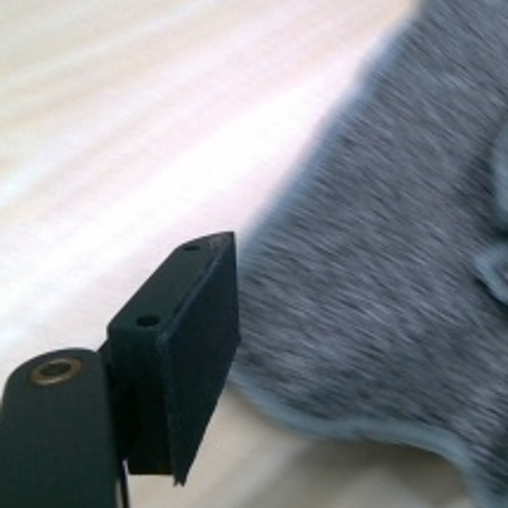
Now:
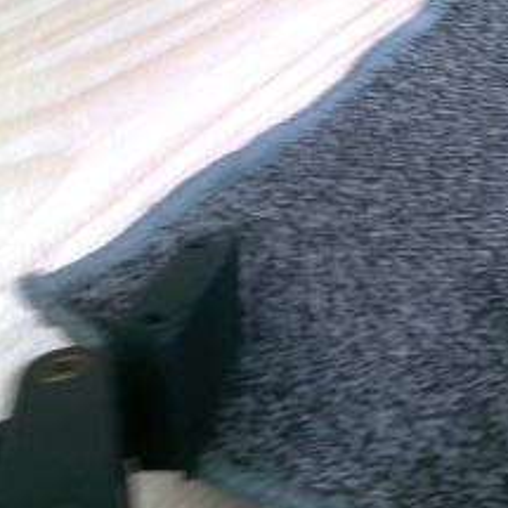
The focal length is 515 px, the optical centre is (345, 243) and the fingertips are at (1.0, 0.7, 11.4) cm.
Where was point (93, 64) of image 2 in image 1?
[27, 95]
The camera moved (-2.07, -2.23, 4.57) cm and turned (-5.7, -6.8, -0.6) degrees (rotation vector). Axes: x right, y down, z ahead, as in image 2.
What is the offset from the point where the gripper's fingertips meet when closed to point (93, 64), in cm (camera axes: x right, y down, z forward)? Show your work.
Same point in image 1: (27, 95)
Lens distortion: small
Without the rotation = (27, 95) rotated by (5.7, 6.8, 0.6) degrees = (99, 46)
Disparity in y = 46 - 64 = -18 px
Pixels from centre = 46 - 243 = -197 px
Depth = (focal length × move down - pixels from centre × move ahead) / disparity = (515 × (-2.23) - (-197) × 4.57) / (-18) = (-1148.45 - (-900.29)) / (-18) = -248.16 / (-18) = 13.8 cm
Right of the camera = (x - centre x) × depth / focal length = (93 - 345) × 13.8 / 515 = -6.8 cm
Down from the camera = (y - centre y) × depth / focal length = (64 - 243) × 13.8 / 515 = -4.8 cm
From the fingertips = (right, down, depth) - fingertips = (-6.8, -4.8, 13.8) - (1.0, 0.7, 11.4) = (-7.8, -5.5, 2.4) cm
Would closing now pinch that exact spot? no
